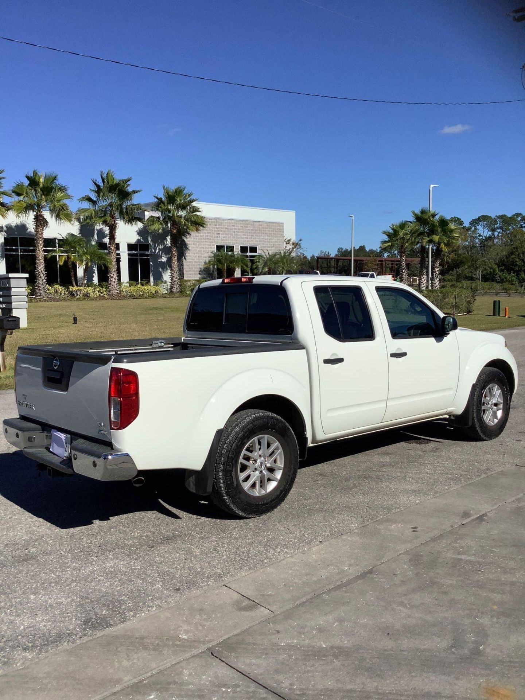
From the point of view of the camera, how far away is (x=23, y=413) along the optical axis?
5129 mm

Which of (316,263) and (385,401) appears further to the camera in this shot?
(316,263)

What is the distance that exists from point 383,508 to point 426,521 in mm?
412

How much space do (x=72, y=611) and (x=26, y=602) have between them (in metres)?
0.30

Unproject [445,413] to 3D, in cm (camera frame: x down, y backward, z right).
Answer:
(65, -660, 186)

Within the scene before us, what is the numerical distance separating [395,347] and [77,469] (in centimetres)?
306

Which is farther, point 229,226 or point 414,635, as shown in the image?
point 229,226

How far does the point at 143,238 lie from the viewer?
49.0m

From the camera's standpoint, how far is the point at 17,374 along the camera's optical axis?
5195 mm

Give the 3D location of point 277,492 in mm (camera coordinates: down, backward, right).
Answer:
(1075, -4910, 111)

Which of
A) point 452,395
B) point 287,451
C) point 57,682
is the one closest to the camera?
point 57,682

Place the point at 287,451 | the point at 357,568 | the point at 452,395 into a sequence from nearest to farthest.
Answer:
the point at 357,568, the point at 287,451, the point at 452,395

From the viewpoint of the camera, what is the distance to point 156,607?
354 cm

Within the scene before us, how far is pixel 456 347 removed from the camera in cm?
659

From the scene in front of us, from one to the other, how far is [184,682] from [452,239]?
41918 mm

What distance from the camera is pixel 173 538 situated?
4.50m

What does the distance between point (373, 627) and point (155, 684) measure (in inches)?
44.0

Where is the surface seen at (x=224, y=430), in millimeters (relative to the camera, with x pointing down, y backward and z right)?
(567, -4570, -265)

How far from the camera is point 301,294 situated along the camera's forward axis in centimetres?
544

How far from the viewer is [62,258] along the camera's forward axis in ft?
143

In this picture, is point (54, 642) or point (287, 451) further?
point (287, 451)

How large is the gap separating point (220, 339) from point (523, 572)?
10.5 ft

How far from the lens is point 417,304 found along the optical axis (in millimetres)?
6422
